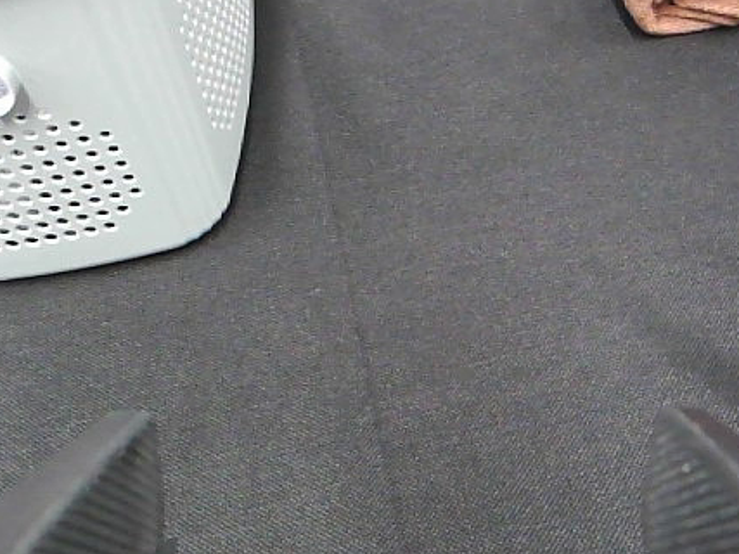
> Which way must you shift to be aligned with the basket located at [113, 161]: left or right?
Left.
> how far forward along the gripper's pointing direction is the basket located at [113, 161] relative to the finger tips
309 mm.
